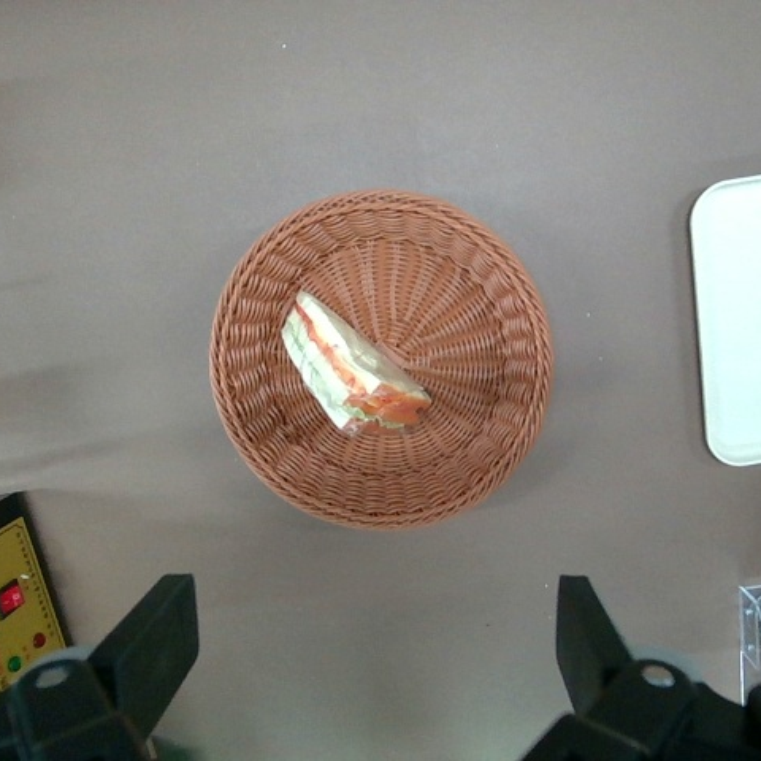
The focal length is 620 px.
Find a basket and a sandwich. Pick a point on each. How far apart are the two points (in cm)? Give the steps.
Basket: pixel (487, 462), depth ~ 54.8 cm
Sandwich: pixel (352, 367), depth ~ 46.6 cm
Offset in the image plane ~ 13.7 cm
Depth offset = 54.8 - 46.6 = 8.2 cm
Distance = sqrt(offset in the image plane**2 + depth offset**2) = sqrt(13.7**2 + 8.2**2) = 16.0 cm
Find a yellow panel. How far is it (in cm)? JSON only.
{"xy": [5, 603], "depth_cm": 55.5}
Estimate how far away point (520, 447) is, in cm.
53.0
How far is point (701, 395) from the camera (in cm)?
58.1
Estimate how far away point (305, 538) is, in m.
0.612
